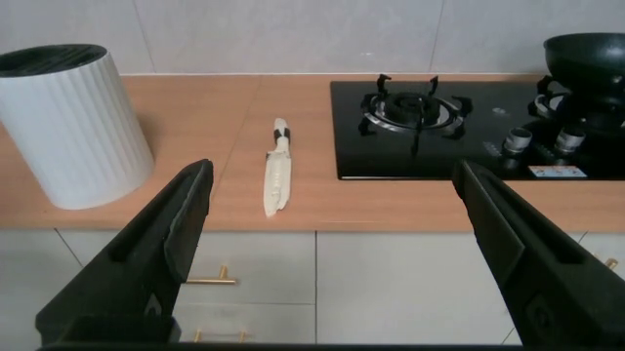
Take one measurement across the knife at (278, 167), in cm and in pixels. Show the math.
Real span ≈ 4.1 cm
Endpoints: (266, 167), (290, 168)
Apparent span = √((290 - 266)² + (168 - 167)²) = 24 px
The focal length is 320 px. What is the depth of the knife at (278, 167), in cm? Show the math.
Depth = focal length × real span / apparent span = 320 × 4.1 / 24 = 54.7 cm
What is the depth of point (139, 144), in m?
0.495
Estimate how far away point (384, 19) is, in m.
0.822
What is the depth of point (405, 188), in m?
0.508
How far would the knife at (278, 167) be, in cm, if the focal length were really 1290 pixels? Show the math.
Depth = focal length × real span / apparent span = 1290 × 4.1 / 24 = 220.4 cm
